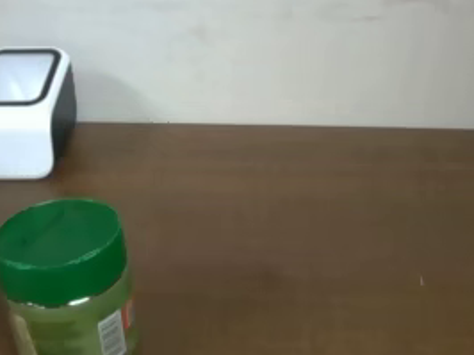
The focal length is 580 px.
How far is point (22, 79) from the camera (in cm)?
53.9
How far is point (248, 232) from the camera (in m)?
0.447
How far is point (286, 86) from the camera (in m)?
0.606
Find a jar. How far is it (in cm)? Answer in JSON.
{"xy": [59, 243], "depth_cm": 29.0}
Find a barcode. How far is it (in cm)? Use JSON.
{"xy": [111, 327], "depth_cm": 30.4}
